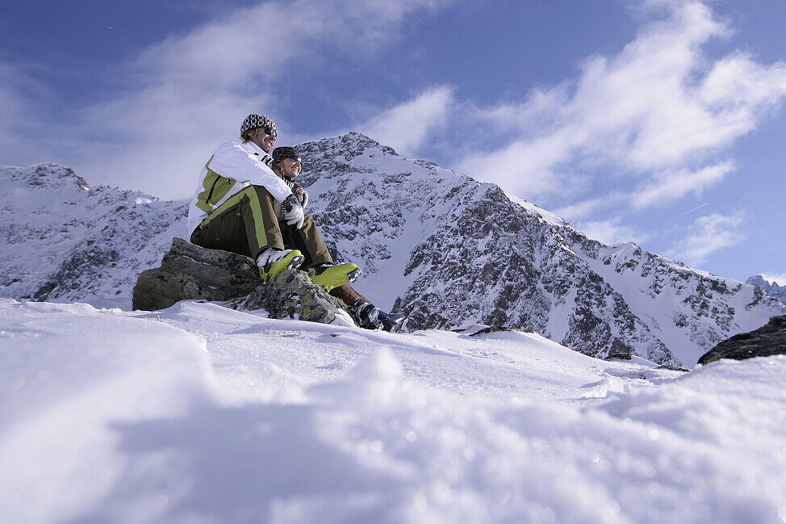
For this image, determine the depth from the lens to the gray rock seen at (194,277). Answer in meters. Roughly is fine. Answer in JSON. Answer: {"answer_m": 4.3}
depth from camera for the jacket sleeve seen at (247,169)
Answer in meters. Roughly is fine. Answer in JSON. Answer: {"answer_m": 3.9}
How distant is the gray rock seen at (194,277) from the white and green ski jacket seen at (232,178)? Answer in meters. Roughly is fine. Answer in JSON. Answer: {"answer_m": 0.9}
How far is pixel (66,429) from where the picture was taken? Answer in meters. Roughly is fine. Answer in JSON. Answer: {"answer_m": 1.2}
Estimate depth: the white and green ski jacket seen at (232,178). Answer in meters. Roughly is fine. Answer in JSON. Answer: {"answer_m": 4.0}
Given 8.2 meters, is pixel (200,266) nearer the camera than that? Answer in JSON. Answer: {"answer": true}
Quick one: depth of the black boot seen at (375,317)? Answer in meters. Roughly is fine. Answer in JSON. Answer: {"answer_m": 3.8}
